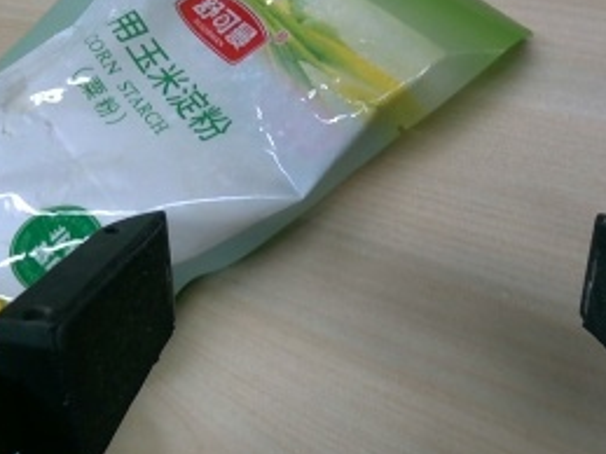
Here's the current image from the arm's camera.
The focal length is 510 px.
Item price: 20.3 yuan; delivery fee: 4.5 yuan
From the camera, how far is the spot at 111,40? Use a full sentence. The distance from the camera to the spot at 111,40 is 16.8 cm.
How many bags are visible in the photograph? There is one bag visible.
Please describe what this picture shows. The picture shows a shiny white and green packet of corn starch lying on a pale wood-grain surface, with the black jaws of a gripper at the left and right edges.
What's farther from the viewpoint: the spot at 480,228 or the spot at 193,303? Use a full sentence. When the spot at 480,228 and the spot at 193,303 are compared by camera distance, the farther is the spot at 193,303.
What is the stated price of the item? 20.3 yuan
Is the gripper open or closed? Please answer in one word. Open
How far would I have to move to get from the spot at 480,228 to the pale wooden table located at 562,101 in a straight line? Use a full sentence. Between the spot at 480,228 and the pale wooden table located at 562,101, the distance is 4.4 cm.
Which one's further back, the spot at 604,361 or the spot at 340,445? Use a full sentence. Of the spot at 604,361 and the spot at 340,445, the camera is farther from the spot at 340,445.
